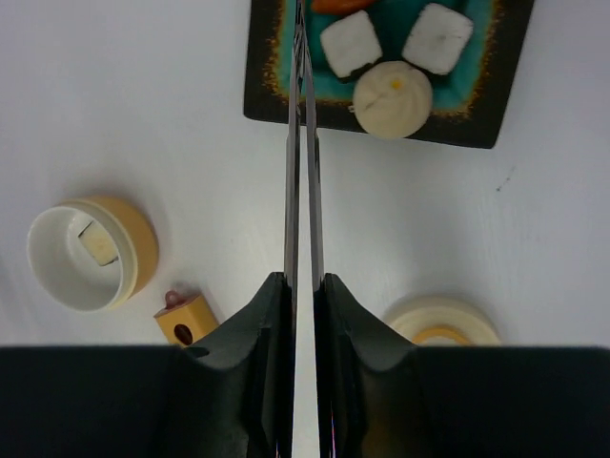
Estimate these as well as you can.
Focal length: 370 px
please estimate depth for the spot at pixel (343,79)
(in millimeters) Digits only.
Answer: 290
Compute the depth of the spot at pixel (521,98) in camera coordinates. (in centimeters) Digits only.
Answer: 29.2
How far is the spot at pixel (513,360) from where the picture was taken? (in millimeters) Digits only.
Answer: 34
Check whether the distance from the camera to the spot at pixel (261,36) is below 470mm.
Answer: Yes.
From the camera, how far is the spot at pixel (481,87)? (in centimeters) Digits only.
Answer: 28.2
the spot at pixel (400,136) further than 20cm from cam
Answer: Yes.
